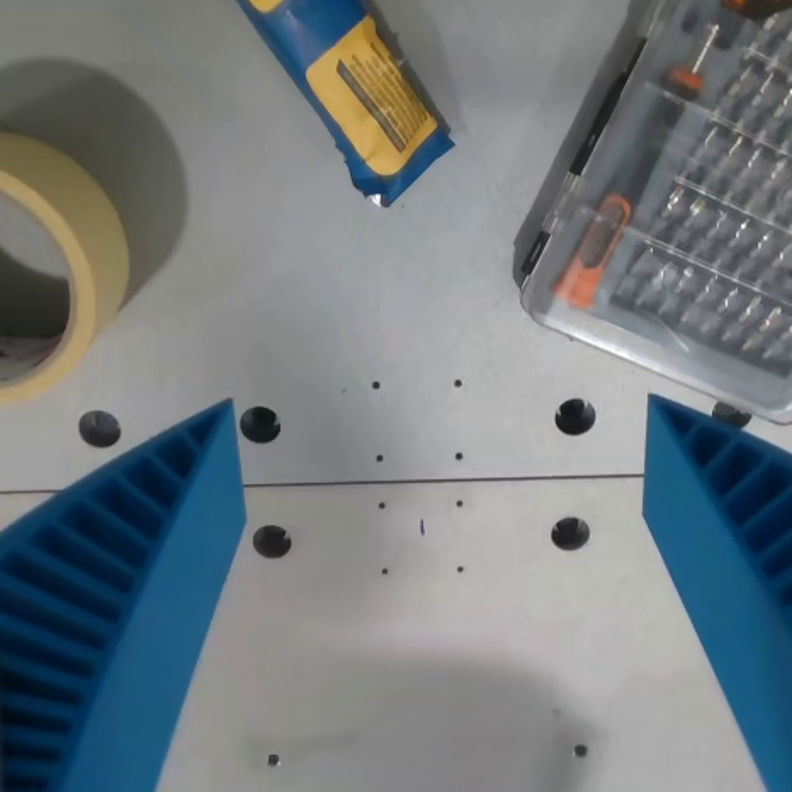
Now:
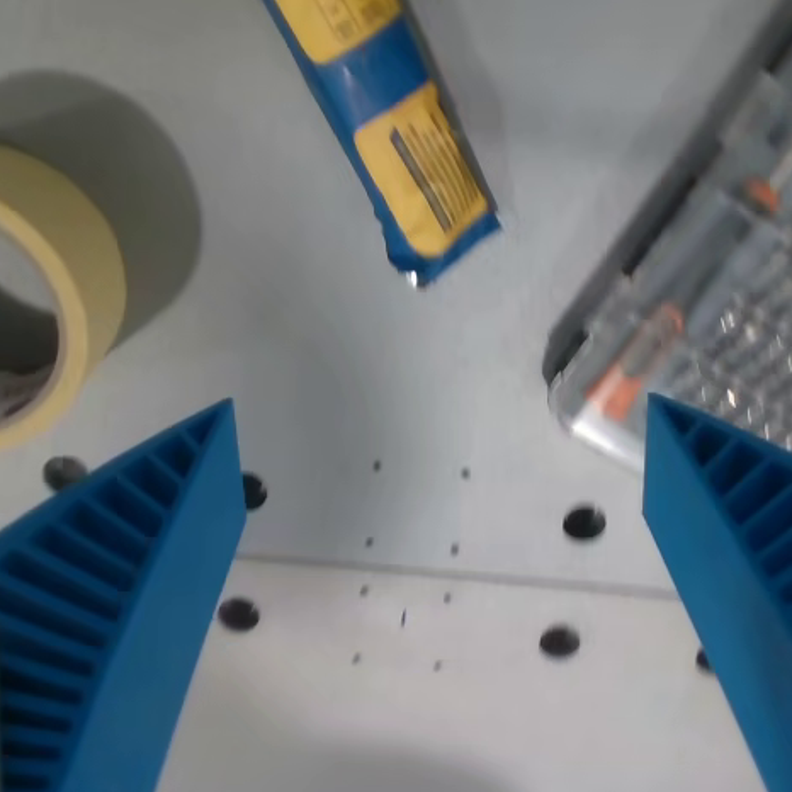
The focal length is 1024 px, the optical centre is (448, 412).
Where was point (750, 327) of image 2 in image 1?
[695, 205]
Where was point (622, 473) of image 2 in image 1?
[603, 365]
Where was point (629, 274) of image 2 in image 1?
[578, 172]
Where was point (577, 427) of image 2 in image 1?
[549, 321]
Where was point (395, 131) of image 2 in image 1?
[340, 63]
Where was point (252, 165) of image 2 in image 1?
[223, 118]
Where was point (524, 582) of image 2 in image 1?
[527, 480]
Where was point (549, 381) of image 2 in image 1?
[520, 283]
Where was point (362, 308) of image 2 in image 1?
[341, 238]
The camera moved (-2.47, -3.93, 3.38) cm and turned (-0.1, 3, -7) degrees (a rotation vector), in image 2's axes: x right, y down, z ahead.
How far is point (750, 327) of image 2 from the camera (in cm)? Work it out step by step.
Same point in image 1: (695, 205)
Lens distortion: small
Corrected for the turn = (695, 205) rotated by (0.1, -3, 7) degrees = (662, 234)
Disparity in y = 234 - 327 = -93 px
Pixels from centre = 234 - 412 = -178 px
Depth = (focal length · move down - pixels from centre · move ahead) / disparity = (1024 · (-3.93) - (-178) · 3.38) / (-93) = (-4024.32 - (-601.64)) / (-93) = -3422.68 / (-93) = 36.8 cm
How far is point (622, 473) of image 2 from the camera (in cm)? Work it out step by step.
Same point in image 1: (603, 365)
Lens distortion: small
Corrected for the turn = (603, 365) rotated by (0.1, -3, 7) degrees = (553, 379)
Disparity in y = 379 - 473 = -94 px
Pixels from centre = 379 - 412 = -33 px
Depth = (focal length · move down - pixels from centre · move ahead) / disparity = (1024 · (-3.93) - (-33) · 3.38) / (-94) = (-4024.32 - (-111.54)) / (-94) = -3912.78 / (-94) = 41.6 cm
